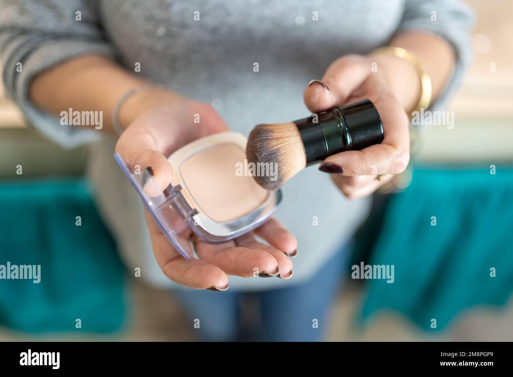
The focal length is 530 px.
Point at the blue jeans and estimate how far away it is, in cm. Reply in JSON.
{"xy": [270, 309], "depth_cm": 56.7}
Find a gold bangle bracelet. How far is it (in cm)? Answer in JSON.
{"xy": [420, 69], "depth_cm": 39.0}
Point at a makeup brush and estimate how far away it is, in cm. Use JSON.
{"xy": [311, 140], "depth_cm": 31.5}
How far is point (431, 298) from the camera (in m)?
0.705
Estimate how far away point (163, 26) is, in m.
0.368
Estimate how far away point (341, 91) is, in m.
0.338
